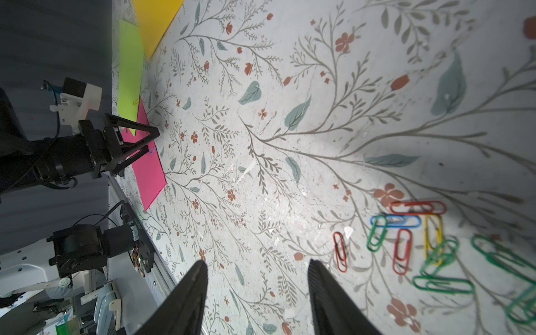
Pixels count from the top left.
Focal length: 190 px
Which way — right or left — should the gripper move to line up with the orange clip seen at x=337, y=253? right
Across the image, toward the orange clip seen at x=337, y=253, which way does the green paperclip seen at x=438, y=285 need to go? Left or right? left
Going from the blue paperclip seen at x=399, y=224 to the yellow paperclip seen at x=428, y=249, what are the camera-frame left/right, up/down and forward/back distances? 0.012 m to the right, 0.012 m down, 0.008 m back
Looking from the green paperclip seen at x=438, y=285 in the image, is the blue paperclip seen at x=399, y=224 up or down? up
